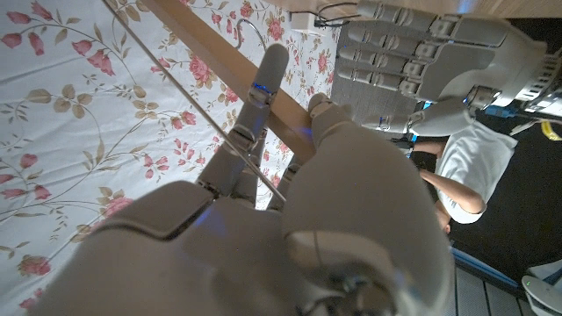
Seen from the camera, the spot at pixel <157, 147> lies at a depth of 458 mm.
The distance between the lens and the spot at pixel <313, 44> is 808 mm.
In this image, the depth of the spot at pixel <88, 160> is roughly 371 mm.
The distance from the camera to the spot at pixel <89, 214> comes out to 399 mm.
